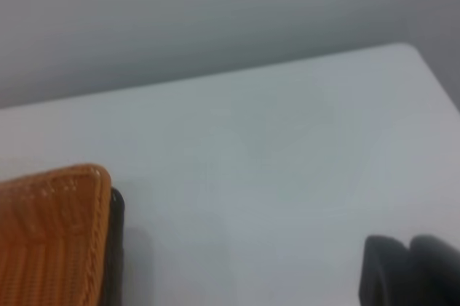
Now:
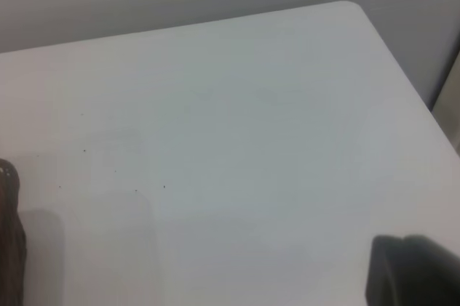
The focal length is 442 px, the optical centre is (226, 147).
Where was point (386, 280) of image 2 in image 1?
on the gripper
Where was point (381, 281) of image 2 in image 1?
on the gripper
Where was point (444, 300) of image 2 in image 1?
on the gripper
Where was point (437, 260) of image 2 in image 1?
on the gripper
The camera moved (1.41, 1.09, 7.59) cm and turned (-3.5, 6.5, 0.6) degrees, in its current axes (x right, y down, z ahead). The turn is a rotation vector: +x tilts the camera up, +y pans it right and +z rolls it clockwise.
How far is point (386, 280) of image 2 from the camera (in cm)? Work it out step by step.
Same point in image 1: it moves with the camera, so can't triangulate
Depth: about 10.9 cm
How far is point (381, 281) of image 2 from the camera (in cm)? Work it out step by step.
Same point in image 1: it moves with the camera, so can't triangulate
Depth: about 11.4 cm
